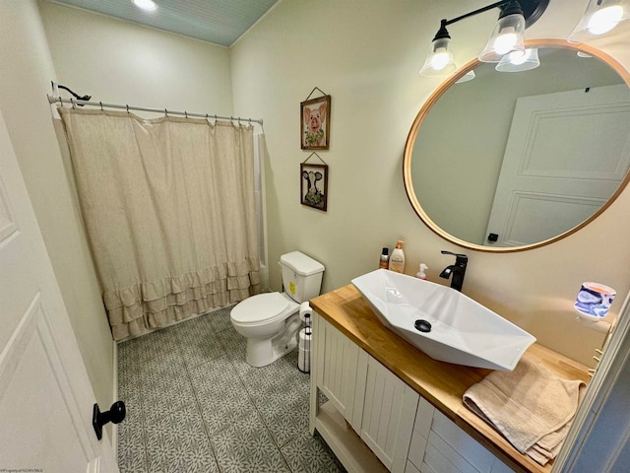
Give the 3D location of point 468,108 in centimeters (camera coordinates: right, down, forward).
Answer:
(65, -55, 105)

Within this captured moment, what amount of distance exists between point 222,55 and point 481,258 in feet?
9.60

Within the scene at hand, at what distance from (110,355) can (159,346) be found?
331 mm

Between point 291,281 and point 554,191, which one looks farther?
point 291,281

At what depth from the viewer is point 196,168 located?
2.04 m

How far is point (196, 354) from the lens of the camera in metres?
1.92

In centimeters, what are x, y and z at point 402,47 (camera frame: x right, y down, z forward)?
(41, -90, 117)

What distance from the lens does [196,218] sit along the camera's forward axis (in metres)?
2.14

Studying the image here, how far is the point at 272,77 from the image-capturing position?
200cm

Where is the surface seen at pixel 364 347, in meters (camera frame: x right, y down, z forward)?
(0.19, 0.42, 0.92)

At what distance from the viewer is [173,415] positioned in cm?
147

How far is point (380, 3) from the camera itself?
1206mm

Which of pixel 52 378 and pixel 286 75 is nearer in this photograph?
pixel 52 378

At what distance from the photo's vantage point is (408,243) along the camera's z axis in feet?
4.32

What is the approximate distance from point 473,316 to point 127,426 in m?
1.92

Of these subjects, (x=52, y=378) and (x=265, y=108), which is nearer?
(x=52, y=378)

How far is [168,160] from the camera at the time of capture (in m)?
1.91

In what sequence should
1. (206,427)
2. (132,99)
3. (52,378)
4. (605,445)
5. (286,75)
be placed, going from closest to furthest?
(605,445) → (52,378) → (206,427) → (286,75) → (132,99)

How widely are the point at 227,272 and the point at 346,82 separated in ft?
6.28

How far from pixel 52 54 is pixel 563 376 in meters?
3.52

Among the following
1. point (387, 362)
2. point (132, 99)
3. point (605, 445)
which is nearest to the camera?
point (605, 445)

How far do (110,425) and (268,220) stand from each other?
70.9 inches

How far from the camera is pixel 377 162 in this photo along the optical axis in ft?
4.50
